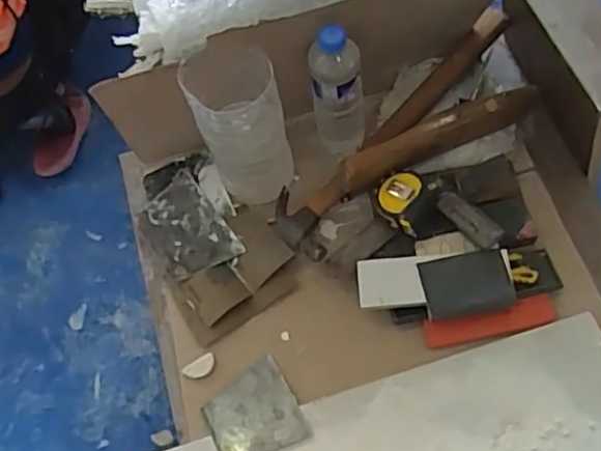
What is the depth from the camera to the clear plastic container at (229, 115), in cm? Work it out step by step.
Edges: (207, 47), (273, 202)
Real span across the view ≈ 20.3 cm
Span in the image = √((273 − 207)² + (202 − 47)²) = 168 px
Focal length ≈ 650 px
Depth = focal length × real span ÷ span in the image = 650 × 20.3 ÷ 168 = 78.5 cm
